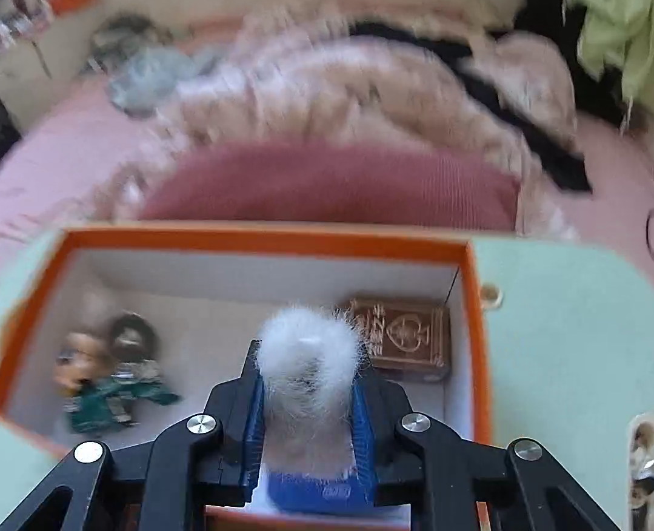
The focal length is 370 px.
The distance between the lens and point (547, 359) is 0.198m.
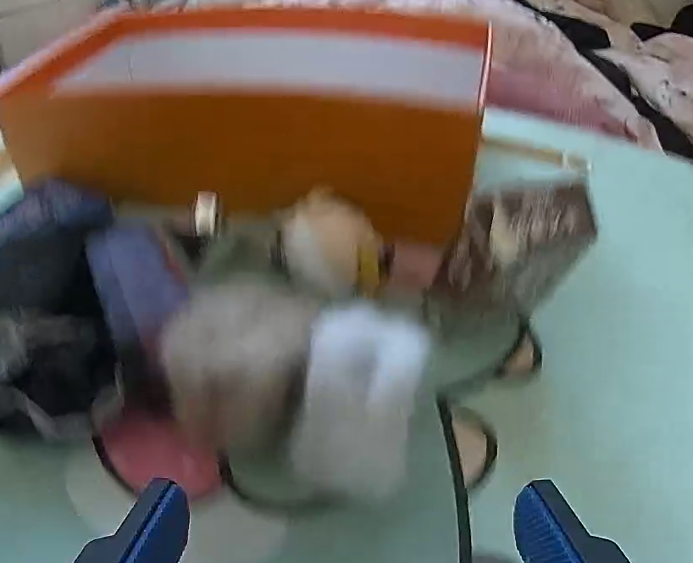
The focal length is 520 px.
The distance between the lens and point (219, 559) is 0.123m.
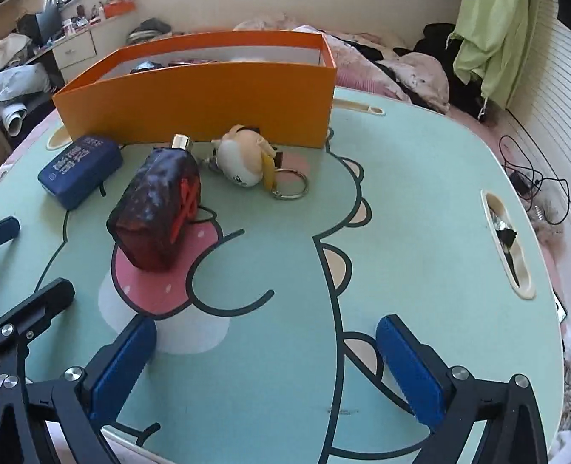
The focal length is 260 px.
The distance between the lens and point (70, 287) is 0.103m.
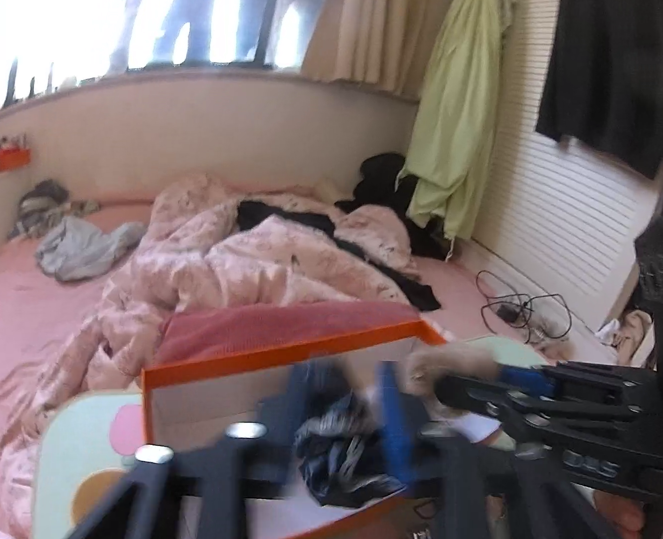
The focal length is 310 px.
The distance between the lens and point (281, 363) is 0.216m.
